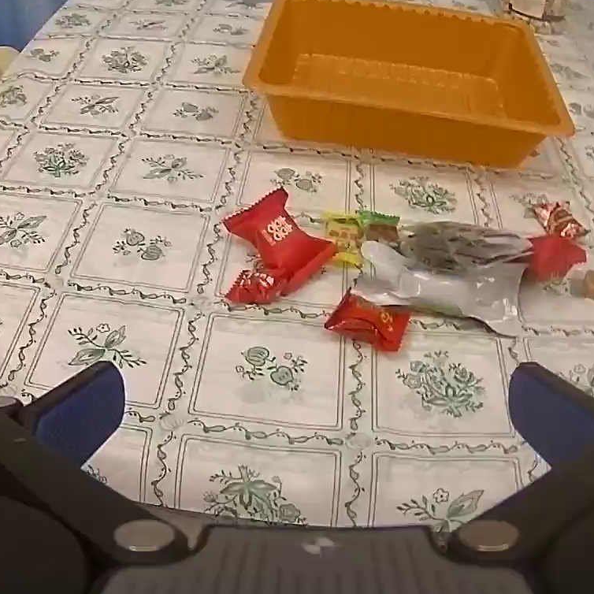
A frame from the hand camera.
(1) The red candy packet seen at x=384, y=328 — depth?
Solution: 354 mm
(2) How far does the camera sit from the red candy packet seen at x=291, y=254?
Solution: 385 mm
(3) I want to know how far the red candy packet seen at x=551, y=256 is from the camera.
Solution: 367 mm
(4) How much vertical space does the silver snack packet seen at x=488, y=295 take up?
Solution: 25 mm
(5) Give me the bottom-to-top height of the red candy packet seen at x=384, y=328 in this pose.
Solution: 17 mm
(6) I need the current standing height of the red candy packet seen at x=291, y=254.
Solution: 29 mm
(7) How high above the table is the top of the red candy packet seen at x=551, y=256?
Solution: 43 mm
